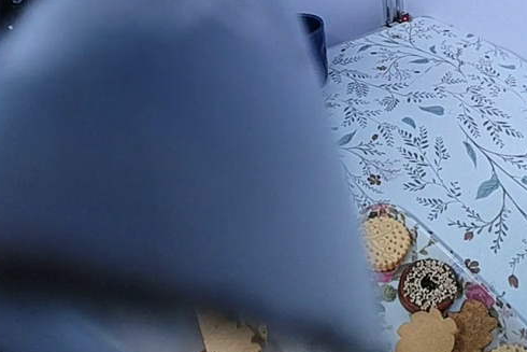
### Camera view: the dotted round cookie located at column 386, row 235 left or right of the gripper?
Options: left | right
right

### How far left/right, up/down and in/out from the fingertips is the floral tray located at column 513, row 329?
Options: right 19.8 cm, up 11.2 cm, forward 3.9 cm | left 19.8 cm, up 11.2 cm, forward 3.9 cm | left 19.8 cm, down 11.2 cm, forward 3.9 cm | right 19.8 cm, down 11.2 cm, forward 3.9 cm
right 19.8 cm, down 11.2 cm, forward 3.9 cm

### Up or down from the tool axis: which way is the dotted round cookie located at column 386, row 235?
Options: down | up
down

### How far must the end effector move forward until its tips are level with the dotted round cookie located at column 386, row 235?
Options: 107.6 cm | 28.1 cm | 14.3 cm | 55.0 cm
14.3 cm

